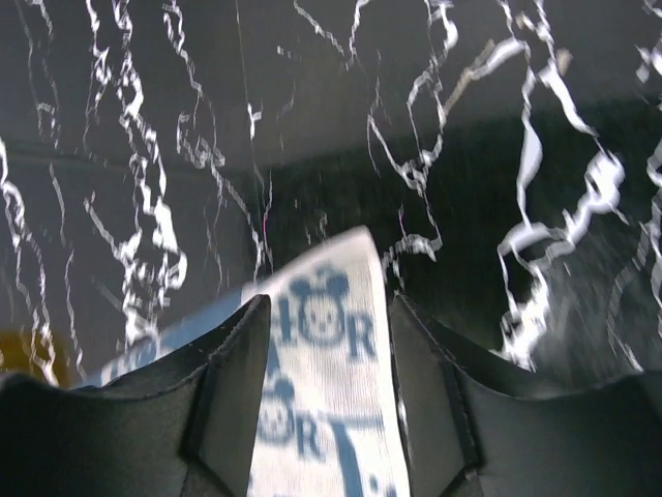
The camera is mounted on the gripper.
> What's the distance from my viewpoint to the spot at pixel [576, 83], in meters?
0.154 m.
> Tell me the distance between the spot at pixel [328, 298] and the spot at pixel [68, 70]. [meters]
0.219 m.
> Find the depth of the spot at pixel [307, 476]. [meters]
0.220 m.
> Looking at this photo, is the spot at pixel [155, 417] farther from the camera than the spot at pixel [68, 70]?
Nope.
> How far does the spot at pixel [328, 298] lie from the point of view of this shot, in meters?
0.202 m.
